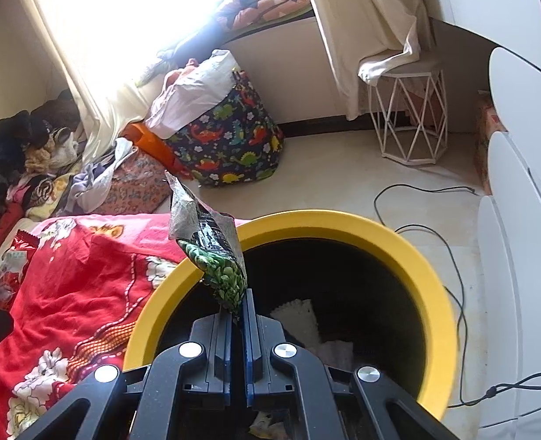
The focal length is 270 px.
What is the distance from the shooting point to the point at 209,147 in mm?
1150

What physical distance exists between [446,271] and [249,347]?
789mm

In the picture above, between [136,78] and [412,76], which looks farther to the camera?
[136,78]

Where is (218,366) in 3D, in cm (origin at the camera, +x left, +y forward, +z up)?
(1.5, 7.4, -4.5)

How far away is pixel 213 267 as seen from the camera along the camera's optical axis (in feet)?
0.32

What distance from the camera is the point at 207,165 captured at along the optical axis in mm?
1244

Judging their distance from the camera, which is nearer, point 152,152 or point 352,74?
point 352,74

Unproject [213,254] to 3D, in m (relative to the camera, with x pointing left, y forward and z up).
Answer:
(0.022, 0.101, -0.013)

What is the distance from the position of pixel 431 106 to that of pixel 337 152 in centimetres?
53.0

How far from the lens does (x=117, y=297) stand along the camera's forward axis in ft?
0.97

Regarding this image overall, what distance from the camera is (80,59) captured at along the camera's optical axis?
1181 mm

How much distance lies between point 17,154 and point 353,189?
1.97 m

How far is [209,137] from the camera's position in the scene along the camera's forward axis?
1.11 meters

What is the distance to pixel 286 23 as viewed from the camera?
3.362 feet

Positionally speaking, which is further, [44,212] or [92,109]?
[92,109]

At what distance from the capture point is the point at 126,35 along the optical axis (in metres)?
1.41

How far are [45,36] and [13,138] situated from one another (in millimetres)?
758

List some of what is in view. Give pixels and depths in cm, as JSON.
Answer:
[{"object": "bin", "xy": [431, 285], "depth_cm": 16.7}]
